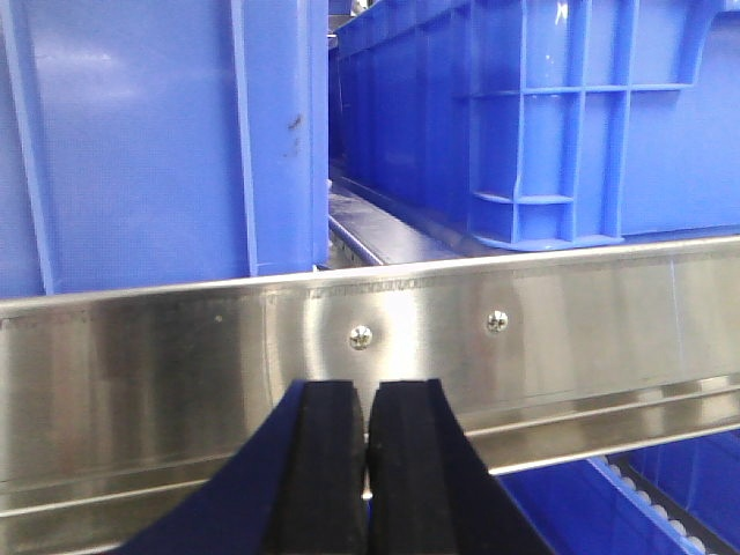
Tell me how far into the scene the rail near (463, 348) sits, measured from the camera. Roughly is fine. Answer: The depth is 10 inches.
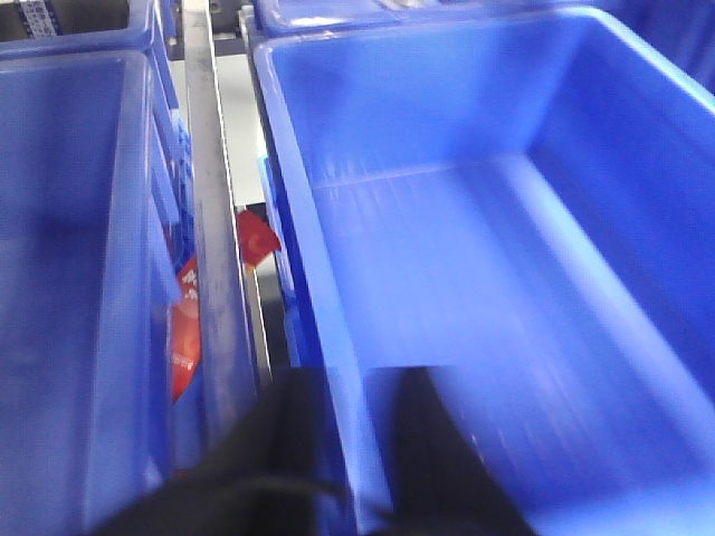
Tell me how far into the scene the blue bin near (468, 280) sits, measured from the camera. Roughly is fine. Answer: The depth is 19 inches.
